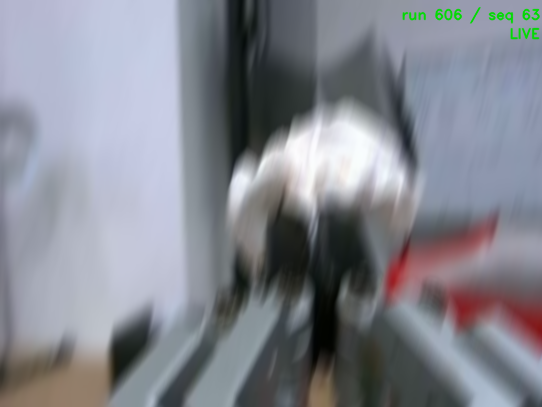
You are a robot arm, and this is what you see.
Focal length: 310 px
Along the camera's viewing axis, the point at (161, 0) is seventy centimetres out.
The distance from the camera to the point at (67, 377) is sixty-three centimetres.
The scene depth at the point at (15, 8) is seventy-nine centimetres.
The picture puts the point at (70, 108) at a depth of seventy-eight centimetres.
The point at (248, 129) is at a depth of seventy-five centimetres.
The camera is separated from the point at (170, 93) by seventy-two centimetres.
